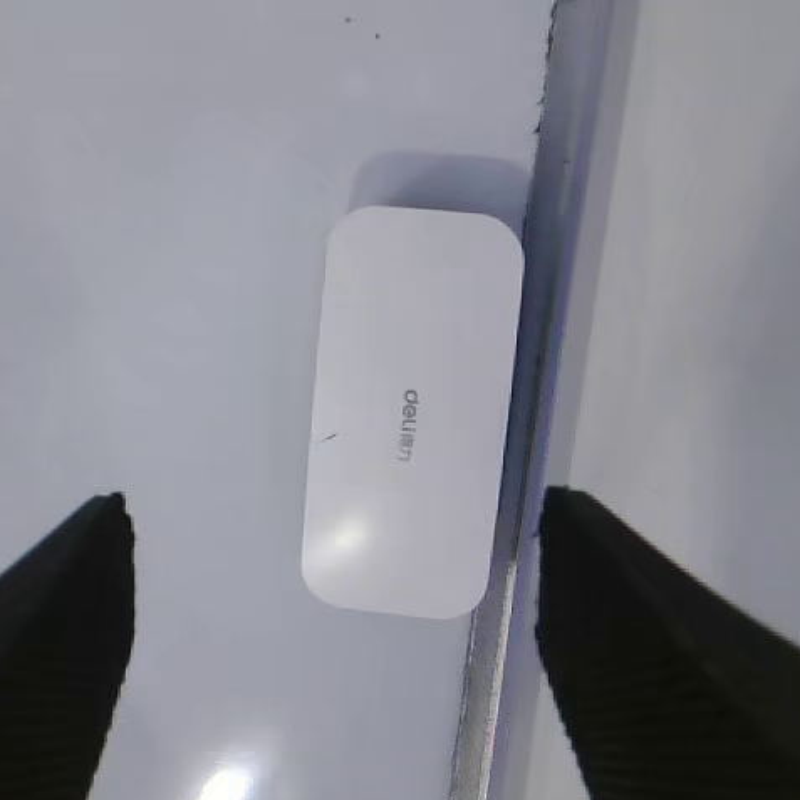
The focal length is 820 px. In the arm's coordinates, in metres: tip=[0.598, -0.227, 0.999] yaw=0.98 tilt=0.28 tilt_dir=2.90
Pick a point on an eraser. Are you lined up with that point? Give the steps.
Eraser: at (410, 430)
Where the gripper would land: (366, 378)
Error right in the picture ≈ 0.014 m
Error up in the picture ≈ -0.017 m
Picture right, in the arm's axes = (cos(yaw), sin(yaw)) = (cos(0.98), sin(0.98)) = (0.557, 0.830)
Picture up, in the arm's axes = (-sin(yaw), cos(yaw)) = (-0.830, 0.557)
Move = error right × picture right + error up × picture up = 0.014 × (0.557, 0.830) + (-0.017) × (-0.830, 0.557) = (0.022, 0.002) m
Goal = tip + move = (0.598, -0.227) + (0.022, 0.002) = (0.620, -0.225) m
Distance to move = √(0.022² + 0.002²) = 0.022 m
Lined up (within 0.02 m)? 0.022 ≥ 0.02, so no
